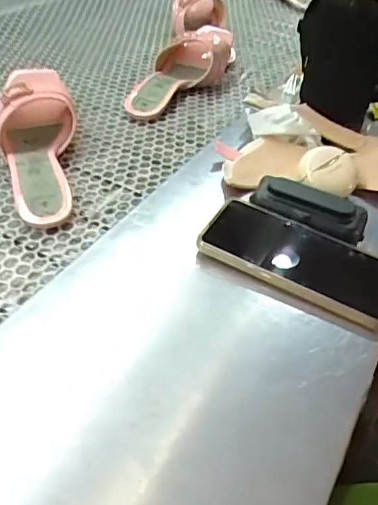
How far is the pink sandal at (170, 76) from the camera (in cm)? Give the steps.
Edges: (124, 101), (233, 40)
Actual span ~ 17.2 cm
Apparent span = sqrt((233 - 124)**2 + (101 - 40)**2) = 125 px
Focal length ~ 490 px
Distance = focal length * actual span / apparent span = 490 * 17.2 / 125 = 67.4 cm
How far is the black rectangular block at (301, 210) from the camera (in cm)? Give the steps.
Edges: (258, 185), (365, 228)
Actual span ~ 10.9 cm
Apparent span = sqrt((365 - 258)**2 + (228 - 185)**2) = 115 px
Distance = focal length * actual span / apparent span = 490 * 10.9 / 115 = 46.4 cm
